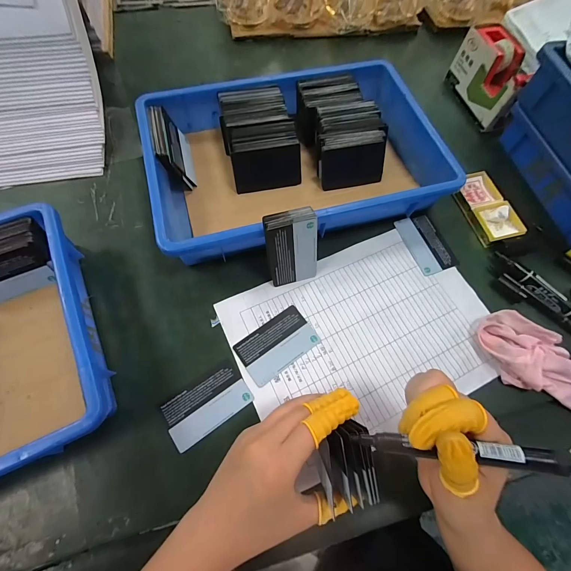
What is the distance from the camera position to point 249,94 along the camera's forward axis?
0.405 m

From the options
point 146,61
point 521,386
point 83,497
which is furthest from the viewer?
point 146,61

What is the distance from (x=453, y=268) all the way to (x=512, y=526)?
39.54 inches

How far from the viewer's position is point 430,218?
0.404 meters

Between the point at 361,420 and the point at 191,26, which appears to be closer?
the point at 361,420

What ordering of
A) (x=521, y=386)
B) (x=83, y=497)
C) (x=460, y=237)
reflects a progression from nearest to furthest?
(x=83, y=497), (x=521, y=386), (x=460, y=237)

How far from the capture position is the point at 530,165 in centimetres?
41.7

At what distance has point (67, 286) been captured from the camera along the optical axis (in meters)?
0.279

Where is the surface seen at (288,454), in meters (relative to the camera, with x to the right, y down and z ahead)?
(0.002, 0.120, 0.210)

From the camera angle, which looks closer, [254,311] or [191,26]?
[254,311]

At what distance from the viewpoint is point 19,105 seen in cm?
39.7

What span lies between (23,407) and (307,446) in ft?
0.892

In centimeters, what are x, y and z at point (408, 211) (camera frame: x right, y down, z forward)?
(15.9, -9.5, 38.4)

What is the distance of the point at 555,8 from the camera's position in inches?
20.77

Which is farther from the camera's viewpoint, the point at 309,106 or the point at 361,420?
the point at 309,106

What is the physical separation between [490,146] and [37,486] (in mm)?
702

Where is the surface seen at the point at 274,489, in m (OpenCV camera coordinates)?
(-0.007, 0.137, 0.199)

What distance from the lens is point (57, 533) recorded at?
0.839ft

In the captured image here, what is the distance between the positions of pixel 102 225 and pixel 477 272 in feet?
1.570

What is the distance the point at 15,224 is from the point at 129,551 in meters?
0.335

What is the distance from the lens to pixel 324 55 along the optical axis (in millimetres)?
551

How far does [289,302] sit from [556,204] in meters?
0.380

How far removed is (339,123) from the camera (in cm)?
39.5
